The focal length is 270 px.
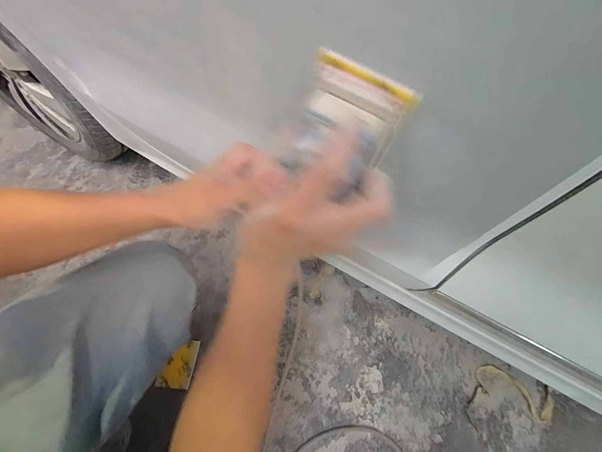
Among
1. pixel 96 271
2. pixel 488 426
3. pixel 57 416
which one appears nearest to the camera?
pixel 57 416

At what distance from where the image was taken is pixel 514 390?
0.616 meters

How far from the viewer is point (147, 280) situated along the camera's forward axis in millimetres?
358

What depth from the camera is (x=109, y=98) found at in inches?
17.70

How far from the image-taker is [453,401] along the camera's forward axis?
1.986ft

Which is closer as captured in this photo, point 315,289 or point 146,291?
point 146,291

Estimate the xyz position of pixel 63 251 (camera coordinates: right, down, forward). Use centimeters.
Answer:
(-23.6, 2.5, 26.4)

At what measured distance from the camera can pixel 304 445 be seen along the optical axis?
0.565 meters

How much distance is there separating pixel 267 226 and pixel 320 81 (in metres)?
0.117

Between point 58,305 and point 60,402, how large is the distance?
0.109 metres

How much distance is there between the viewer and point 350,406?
1.986ft

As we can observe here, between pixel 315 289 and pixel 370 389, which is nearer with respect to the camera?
pixel 370 389

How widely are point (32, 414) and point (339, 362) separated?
1.780 ft

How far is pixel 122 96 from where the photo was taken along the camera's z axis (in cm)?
42.7

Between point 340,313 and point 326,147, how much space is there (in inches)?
23.29

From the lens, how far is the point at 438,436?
1.911 feet

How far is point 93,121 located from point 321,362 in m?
0.815

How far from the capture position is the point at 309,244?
0.208 metres

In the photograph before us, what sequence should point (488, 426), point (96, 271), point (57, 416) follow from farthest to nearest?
point (488, 426)
point (96, 271)
point (57, 416)

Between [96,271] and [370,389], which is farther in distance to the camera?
[370,389]

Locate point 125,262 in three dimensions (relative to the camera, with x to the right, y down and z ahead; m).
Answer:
(-0.240, 0.050, 0.364)

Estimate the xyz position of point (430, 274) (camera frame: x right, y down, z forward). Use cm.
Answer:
(16.9, 6.3, 34.6)

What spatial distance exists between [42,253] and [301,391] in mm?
562
